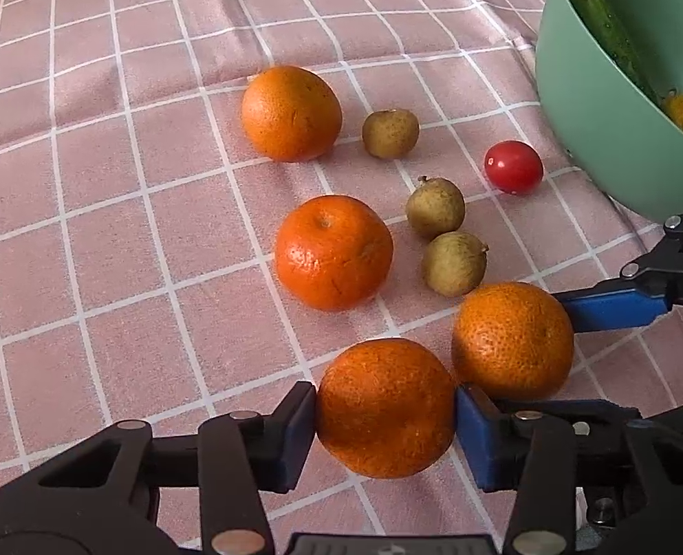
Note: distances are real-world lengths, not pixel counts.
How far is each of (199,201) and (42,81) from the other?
0.394 feet

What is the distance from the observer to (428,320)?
0.666 feet

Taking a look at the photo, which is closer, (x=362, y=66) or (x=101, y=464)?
(x=101, y=464)

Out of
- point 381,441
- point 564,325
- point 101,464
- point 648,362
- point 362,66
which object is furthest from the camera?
point 362,66

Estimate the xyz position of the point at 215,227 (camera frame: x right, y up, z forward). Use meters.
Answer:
(-0.051, 0.020, 0.204)

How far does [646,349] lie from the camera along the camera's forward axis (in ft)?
0.707

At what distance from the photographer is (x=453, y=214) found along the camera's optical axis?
0.202 meters

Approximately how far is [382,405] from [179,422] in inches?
3.12

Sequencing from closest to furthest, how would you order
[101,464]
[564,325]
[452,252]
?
1. [101,464]
2. [564,325]
3. [452,252]

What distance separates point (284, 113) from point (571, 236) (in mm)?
149

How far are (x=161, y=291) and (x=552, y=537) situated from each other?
0.165 metres

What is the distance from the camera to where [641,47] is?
29.3cm

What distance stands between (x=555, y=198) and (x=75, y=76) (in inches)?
10.02

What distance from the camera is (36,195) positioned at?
195 mm

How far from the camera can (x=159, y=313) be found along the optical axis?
0.185 meters

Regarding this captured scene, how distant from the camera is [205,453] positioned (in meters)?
0.087

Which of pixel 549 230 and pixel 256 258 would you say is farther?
pixel 549 230

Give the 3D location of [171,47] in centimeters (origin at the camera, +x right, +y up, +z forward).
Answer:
(-9.1, 12.0, 24.1)

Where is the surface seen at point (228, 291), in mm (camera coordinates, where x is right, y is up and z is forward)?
(-43, -5, 194)

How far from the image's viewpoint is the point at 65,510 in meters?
0.062

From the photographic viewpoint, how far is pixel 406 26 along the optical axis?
10.93 inches

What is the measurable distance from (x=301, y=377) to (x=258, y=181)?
8.6 cm
